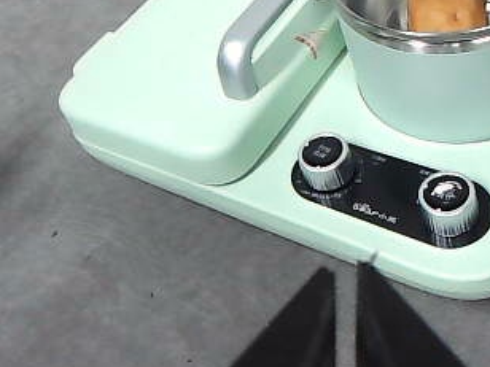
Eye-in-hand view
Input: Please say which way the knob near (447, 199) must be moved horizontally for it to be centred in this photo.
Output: Left
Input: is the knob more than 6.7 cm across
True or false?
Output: False
